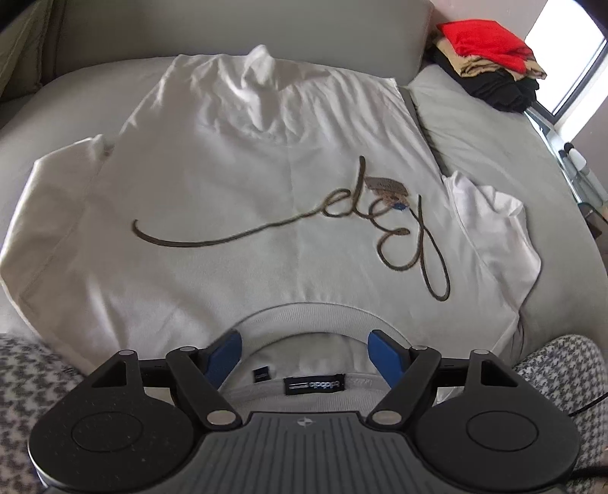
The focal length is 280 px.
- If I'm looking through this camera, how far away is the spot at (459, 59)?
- 0.390 m.
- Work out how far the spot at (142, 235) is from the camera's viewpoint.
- 0.187 m.
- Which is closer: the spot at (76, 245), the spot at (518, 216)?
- The spot at (76, 245).
